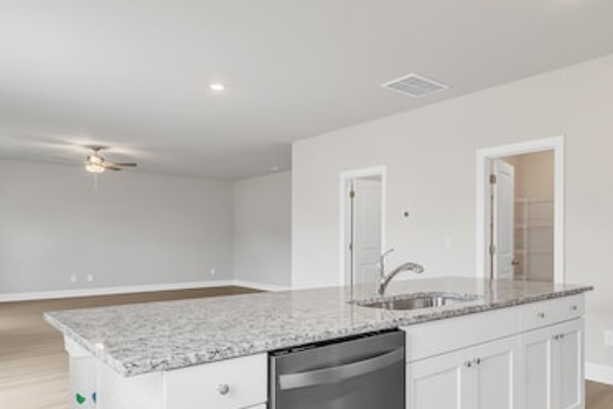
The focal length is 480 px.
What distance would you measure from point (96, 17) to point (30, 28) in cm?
55

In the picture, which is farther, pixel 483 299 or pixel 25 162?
pixel 25 162

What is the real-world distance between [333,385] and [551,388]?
1.66 meters

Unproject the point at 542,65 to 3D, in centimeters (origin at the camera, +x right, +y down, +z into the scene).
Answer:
(201, -116, 405)

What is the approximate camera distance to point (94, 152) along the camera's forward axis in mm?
7870

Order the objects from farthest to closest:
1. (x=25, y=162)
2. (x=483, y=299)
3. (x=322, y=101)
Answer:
1. (x=25, y=162)
2. (x=322, y=101)
3. (x=483, y=299)

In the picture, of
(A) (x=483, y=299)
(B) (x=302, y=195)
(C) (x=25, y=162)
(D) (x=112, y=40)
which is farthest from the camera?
(C) (x=25, y=162)

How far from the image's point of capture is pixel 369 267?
659cm

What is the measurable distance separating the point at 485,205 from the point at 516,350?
2619mm

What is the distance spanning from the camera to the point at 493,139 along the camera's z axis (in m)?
4.63

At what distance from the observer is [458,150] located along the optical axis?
4.96 metres

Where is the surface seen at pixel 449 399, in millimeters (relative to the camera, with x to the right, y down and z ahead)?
(605, 825, 1913)

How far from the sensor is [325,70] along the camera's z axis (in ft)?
14.1

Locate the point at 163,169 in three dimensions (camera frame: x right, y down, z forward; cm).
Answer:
(-288, -68, 1010)

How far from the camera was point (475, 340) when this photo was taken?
205 cm

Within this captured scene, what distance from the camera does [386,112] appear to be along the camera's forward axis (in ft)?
18.7

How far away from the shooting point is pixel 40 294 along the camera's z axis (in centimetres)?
936

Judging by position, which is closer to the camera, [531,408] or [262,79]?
[531,408]

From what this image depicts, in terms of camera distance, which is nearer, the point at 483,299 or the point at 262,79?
the point at 483,299

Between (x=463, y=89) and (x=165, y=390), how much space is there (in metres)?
4.34

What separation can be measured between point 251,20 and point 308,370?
2.63m

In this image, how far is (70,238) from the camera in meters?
9.71

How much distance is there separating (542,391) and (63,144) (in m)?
7.43
